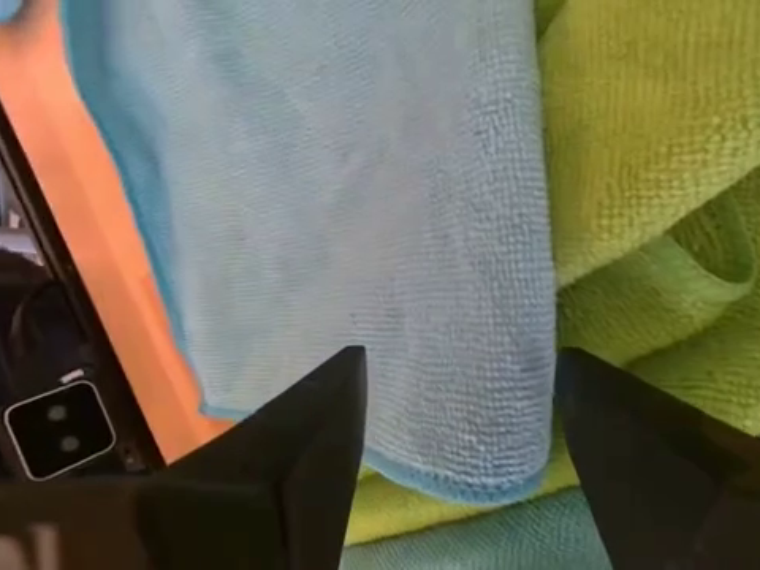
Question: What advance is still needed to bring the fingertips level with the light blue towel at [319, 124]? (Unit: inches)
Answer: around 3.0 inches

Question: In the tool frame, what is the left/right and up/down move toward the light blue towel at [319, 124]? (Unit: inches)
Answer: left: 1.7 inches / up: 1.8 inches

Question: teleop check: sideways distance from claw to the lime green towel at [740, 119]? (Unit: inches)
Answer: right: 1.8 inches

